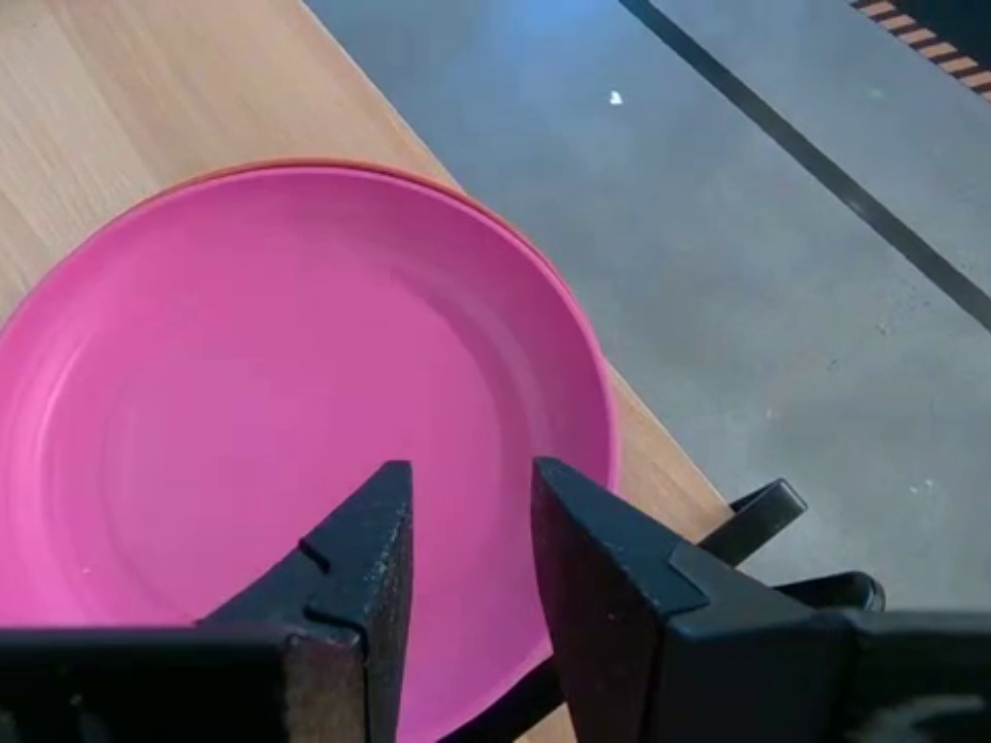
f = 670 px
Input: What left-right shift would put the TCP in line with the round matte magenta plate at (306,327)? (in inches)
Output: 1.9 to the left
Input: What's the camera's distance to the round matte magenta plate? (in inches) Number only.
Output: 9.4
